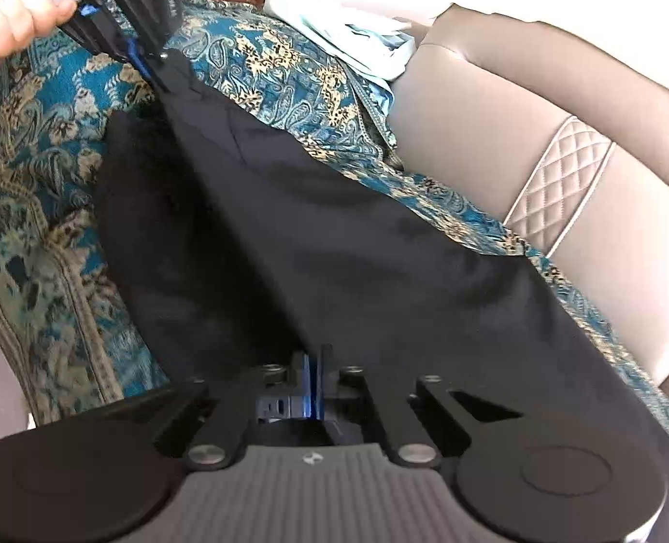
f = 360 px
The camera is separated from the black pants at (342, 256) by 23.9 centimetres.
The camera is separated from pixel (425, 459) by 5.5 centimetres.
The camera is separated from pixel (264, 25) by 46.4 centimetres.
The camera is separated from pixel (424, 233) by 29.0 centimetres.
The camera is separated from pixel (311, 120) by 47.4 centimetres.
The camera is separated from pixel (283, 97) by 43.3 centimetres.
